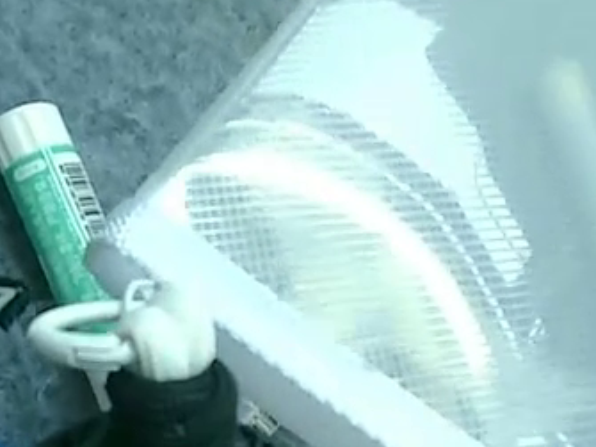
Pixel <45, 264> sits 190 millimetres from the camera.
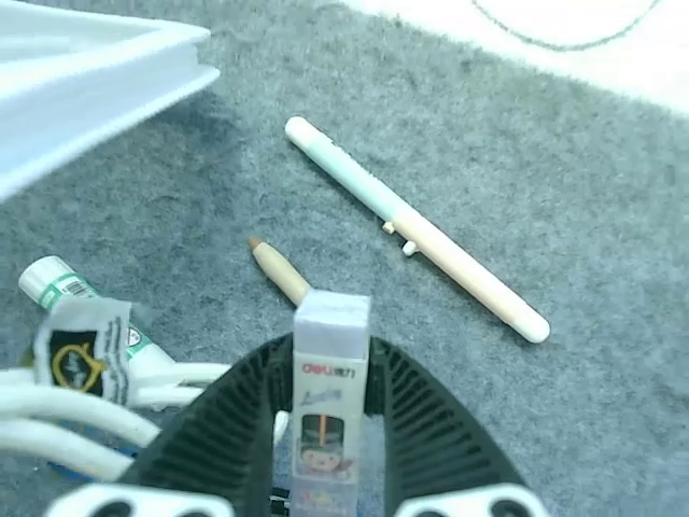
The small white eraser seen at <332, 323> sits 109 millimetres from the camera.
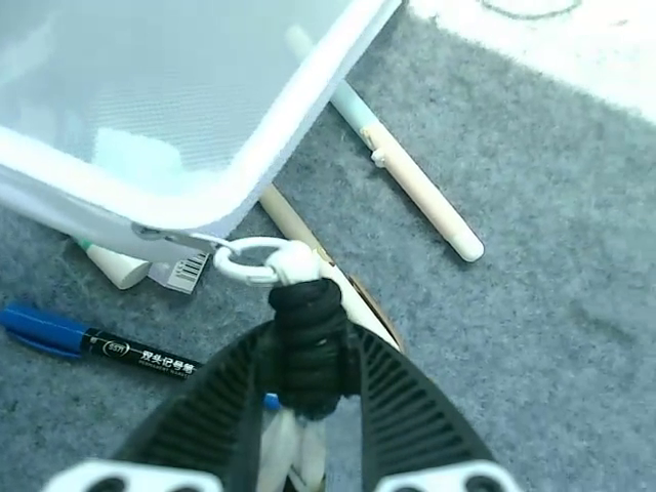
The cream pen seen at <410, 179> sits 216 millimetres from the camera.
